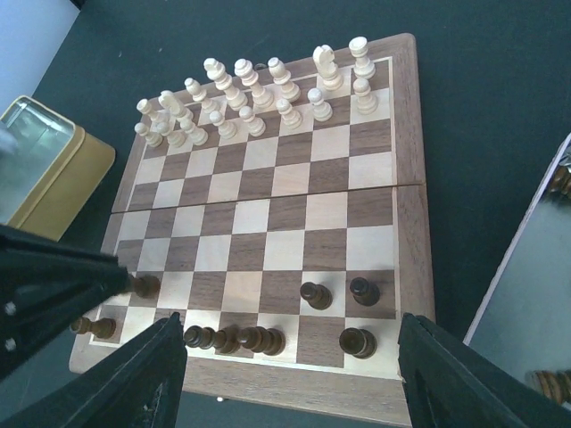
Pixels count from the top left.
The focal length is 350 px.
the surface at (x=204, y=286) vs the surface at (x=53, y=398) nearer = the surface at (x=53, y=398)
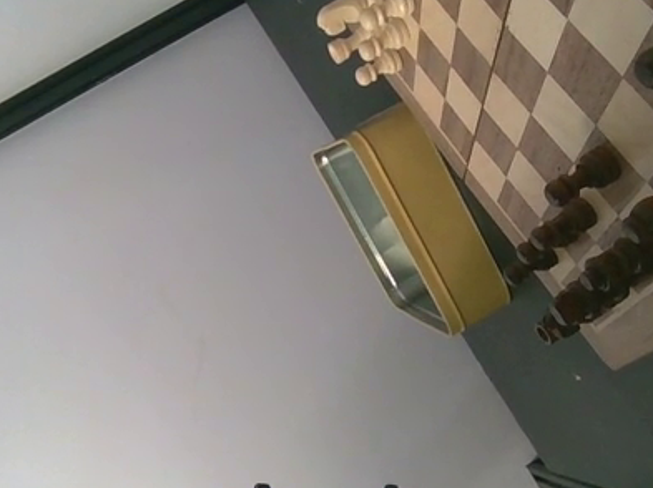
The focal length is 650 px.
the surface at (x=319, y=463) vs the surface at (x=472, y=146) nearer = the surface at (x=472, y=146)
